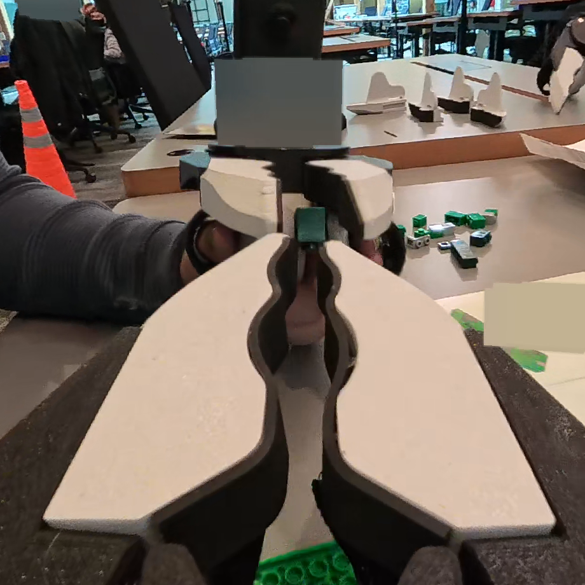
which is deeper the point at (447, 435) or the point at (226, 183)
The point at (226, 183)
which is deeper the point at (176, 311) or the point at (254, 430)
The point at (176, 311)
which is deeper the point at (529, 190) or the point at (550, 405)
The point at (529, 190)
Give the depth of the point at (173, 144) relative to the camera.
716 millimetres
